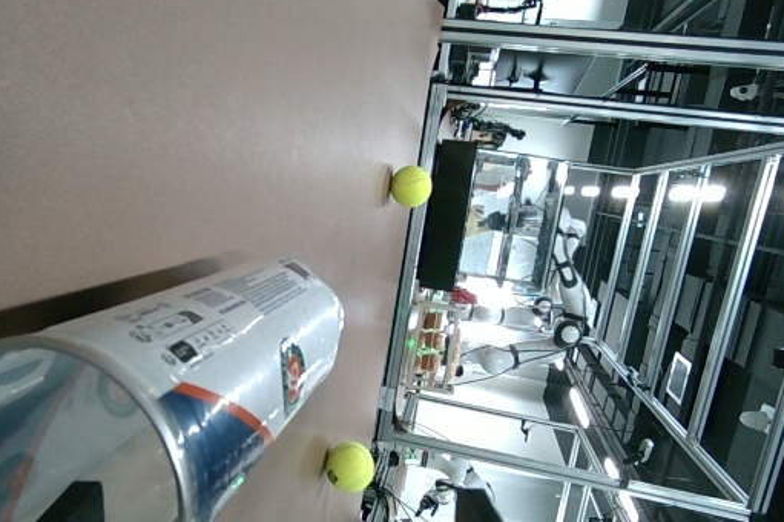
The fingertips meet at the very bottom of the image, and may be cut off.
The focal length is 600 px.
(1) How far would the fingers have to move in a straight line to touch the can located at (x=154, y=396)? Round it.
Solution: about 0.05 m
